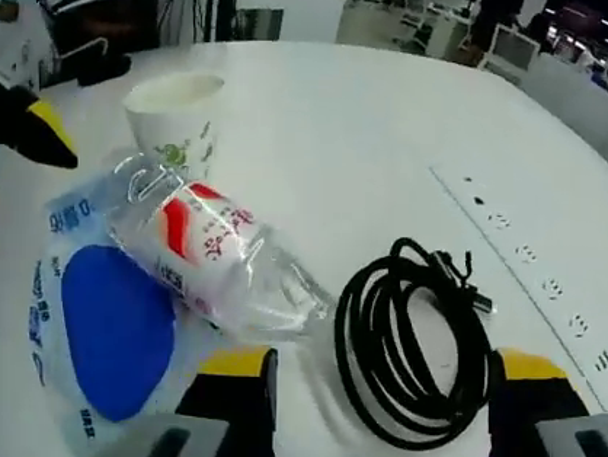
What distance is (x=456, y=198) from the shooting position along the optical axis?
0.869ft

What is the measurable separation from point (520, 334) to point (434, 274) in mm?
87

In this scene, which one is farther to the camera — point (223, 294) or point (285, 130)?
point (285, 130)

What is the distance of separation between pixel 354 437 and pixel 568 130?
2.712 ft

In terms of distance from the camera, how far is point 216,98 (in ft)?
0.605

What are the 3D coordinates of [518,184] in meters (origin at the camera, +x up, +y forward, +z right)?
(0.054, 0.302, 0.256)

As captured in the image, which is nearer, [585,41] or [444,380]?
[444,380]

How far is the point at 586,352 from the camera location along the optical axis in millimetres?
151

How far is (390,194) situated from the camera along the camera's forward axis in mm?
258

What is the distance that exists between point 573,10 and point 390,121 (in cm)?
343.5

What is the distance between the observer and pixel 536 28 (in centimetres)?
168.7

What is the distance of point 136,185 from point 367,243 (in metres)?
0.158

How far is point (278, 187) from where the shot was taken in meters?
0.249

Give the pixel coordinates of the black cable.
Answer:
(412,338)

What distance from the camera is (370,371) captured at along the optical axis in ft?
0.406

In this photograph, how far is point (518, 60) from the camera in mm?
1824

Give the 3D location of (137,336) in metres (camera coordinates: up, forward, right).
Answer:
(-0.058, 0.143, -0.095)

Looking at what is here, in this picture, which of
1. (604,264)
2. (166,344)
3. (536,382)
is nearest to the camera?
(536,382)
